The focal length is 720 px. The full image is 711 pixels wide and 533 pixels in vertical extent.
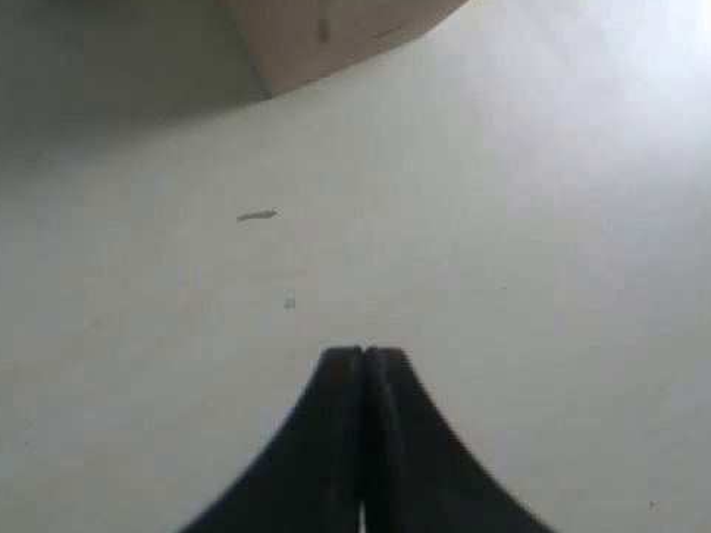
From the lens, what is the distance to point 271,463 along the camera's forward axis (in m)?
0.083

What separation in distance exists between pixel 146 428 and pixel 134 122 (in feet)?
0.313

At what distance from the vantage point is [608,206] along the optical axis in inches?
12.72

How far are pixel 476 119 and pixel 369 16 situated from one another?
0.339 ft

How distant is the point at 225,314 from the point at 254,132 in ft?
0.211

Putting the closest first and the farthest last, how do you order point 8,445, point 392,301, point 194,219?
point 8,445
point 194,219
point 392,301

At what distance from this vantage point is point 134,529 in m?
0.218

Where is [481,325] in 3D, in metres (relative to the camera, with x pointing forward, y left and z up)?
(0.282, -0.049, -0.023)

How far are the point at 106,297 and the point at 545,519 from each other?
0.181 metres

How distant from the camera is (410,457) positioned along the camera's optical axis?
8.5cm

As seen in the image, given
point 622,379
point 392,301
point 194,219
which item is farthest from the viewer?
point 622,379

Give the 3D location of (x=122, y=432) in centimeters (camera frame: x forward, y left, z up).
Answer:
(21.9, 6.8, -4.8)

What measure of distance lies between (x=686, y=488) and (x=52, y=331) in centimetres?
26.2

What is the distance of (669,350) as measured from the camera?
32.6 centimetres

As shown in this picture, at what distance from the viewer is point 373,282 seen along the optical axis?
0.264 metres

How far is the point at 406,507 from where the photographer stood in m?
0.075

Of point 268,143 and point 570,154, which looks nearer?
point 268,143

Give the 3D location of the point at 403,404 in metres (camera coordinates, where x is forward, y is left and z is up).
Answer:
(0.097, -0.006, -0.018)

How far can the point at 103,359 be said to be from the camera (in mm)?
220

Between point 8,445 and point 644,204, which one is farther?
point 644,204

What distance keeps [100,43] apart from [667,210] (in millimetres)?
258

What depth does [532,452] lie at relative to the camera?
0.284 meters

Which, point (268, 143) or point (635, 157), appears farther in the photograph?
point (635, 157)
